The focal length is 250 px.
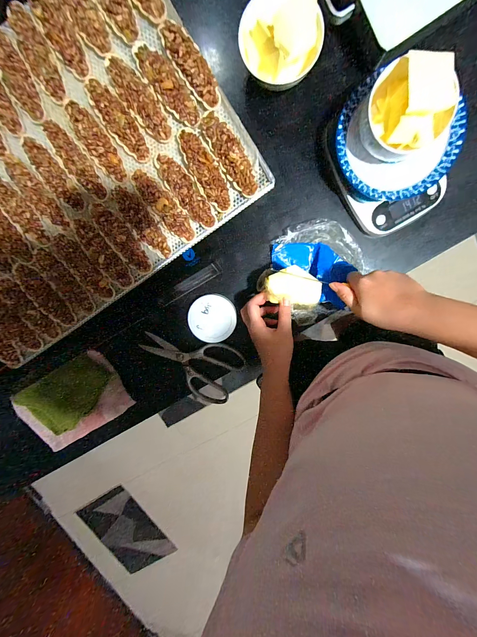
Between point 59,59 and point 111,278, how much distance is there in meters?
0.25

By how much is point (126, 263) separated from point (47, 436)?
0.47m

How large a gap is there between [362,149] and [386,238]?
149 mm

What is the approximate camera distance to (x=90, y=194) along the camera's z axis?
31.0 centimetres

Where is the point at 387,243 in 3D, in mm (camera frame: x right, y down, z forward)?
(261, -131, 433)

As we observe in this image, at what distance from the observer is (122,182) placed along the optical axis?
0.31m

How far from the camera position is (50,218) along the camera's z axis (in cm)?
31.7

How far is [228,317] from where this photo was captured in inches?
17.84

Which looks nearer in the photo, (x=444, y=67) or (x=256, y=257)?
(x=444, y=67)

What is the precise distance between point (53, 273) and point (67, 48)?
256mm

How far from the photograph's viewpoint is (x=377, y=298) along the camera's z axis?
1.066ft

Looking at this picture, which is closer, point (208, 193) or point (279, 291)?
point (208, 193)

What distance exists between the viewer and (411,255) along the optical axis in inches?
16.98

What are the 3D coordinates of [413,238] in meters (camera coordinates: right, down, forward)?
(0.304, -0.140, 0.431)

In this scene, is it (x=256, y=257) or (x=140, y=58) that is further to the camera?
(x=256, y=257)

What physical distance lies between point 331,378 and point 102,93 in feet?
1.52

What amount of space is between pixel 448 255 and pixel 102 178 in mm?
1635

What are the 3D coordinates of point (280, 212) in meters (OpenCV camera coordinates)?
(0.077, -0.192, 0.449)

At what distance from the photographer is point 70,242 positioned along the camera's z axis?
0.32 metres

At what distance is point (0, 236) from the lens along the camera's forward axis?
323 mm

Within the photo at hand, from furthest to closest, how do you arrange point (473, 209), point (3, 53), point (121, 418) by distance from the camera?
point (121, 418) > point (473, 209) > point (3, 53)

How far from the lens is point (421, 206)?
40.3 cm

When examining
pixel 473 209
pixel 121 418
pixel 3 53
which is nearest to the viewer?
pixel 3 53
